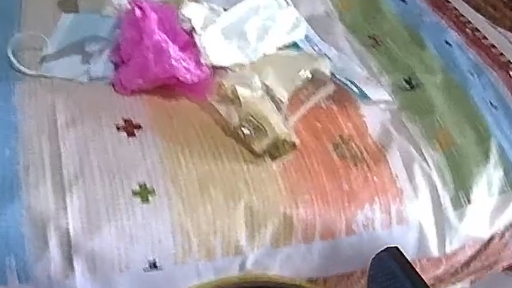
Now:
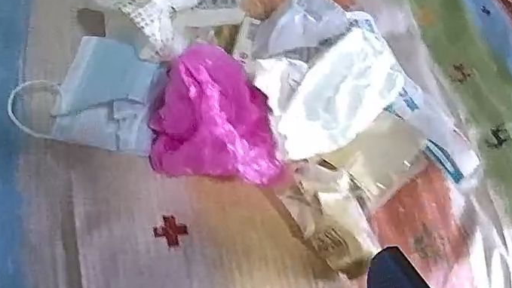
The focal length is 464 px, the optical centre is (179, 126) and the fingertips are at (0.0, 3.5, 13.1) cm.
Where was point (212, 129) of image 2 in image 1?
[152, 37]
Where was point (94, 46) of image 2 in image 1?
[71, 18]
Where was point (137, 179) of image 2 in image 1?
[103, 96]
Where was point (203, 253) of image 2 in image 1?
[155, 142]
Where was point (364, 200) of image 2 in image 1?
[279, 103]
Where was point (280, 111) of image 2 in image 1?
[201, 31]
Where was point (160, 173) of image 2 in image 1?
[121, 92]
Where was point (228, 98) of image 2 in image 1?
[164, 24]
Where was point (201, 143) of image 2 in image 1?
[146, 50]
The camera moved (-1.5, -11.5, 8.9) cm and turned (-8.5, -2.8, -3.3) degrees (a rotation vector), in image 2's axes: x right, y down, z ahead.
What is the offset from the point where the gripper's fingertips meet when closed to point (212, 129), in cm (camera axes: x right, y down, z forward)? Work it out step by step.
Same point in image 1: (152, 37)
Lens distortion: small
Without the rotation = (152, 37) rotated by (8.5, 2.8, 3.3) degrees = (182, -38)
Shift in y = -38 − 129 = -167 px
Pixels from centre = -38 − 126 = -164 px
Depth = (focal length × move down − pixels from centre × move ahead) ÷ shift = (464 × (-11.5) − (-164) × 8.9) ÷ (-167) = (-5336 − (-1459.6)) ÷ (-167) = -3876.4 ÷ (-167) = 23.2 cm
Right of the camera = (x − centre x) × depth ÷ focal length = (212 − 179) × 23.2 ÷ 464 = 1.7 cm
Down from the camera = (y − centre y) × depth ÷ focal length = (129 − 126) × 23.2 ÷ 464 = 0.1 cm
Offset = (right, down, depth) − fingertips = (1.7, 0.1, 23.2) − (0.0, 3.5, 13.1) = (1.7, -3.4, 10.1) cm
If I closed now, would that point be between the fingertips? no
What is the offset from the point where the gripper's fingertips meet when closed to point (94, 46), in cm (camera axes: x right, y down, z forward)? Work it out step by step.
Same point in image 1: (71, 18)
Lens distortion: small
Without the rotation = (71, 18) rotated by (8.5, 2.8, 3.3) degrees = (99, -62)
Shift in y = -62 − 46 = -108 px
Pixels from centre = -62 − 126 = -188 px
Depth = (focal length × move down − pixels from centre × move ahead) ÷ shift = (464 × (-11.5) − (-188) × 8.9) ÷ (-108) = (-5336 − (-1673.2)) ÷ (-108) = -3662.8 ÷ (-108) = 33.9 cm
Right of the camera ≈ -6.4 cm
Down from the camera ≈ -6.0 cm
Offset = (right, down, depth) − fingertips = (-6.4, -6.0, 33.9) − (0.0, 3.5, 13.1) = (-6.4, -9.5, 20.8) cm
If I closed now, would that point be between the fingertips? no
